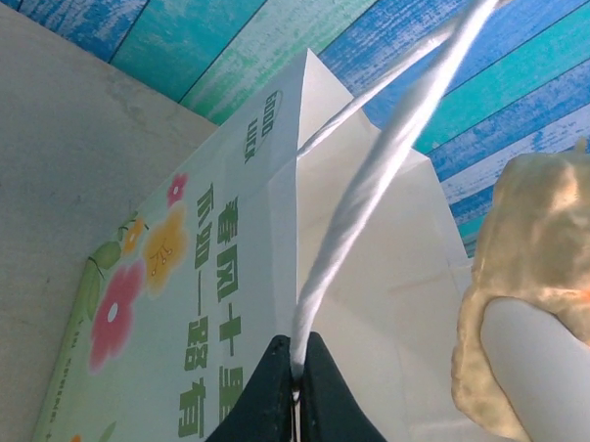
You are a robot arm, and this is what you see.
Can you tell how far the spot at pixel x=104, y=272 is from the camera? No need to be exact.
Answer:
27 cm
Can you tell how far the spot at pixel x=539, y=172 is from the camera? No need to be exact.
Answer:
12 cm
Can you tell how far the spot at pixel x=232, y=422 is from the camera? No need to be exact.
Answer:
6 cm
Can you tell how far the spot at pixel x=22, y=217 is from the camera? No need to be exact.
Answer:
30 cm
